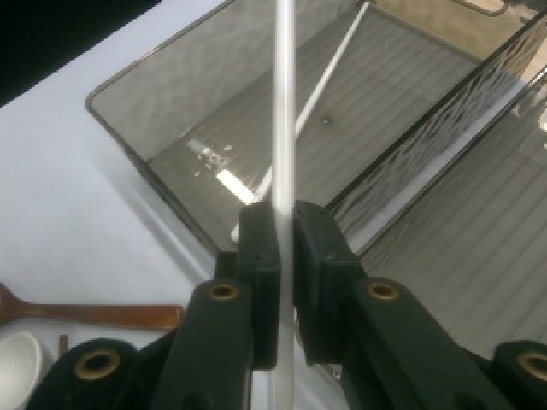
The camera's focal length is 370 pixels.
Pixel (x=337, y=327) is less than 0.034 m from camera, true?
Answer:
No
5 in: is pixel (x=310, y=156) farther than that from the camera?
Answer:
Yes
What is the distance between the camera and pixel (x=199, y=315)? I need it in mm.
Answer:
61
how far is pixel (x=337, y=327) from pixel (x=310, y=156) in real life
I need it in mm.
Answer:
203
